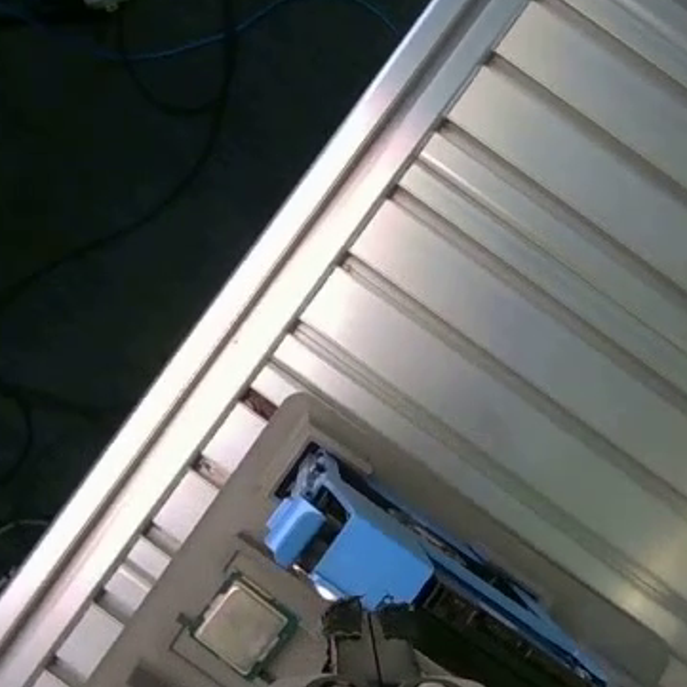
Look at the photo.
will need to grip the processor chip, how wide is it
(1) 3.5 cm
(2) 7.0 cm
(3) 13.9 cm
(1)
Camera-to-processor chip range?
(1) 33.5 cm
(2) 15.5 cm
(1)
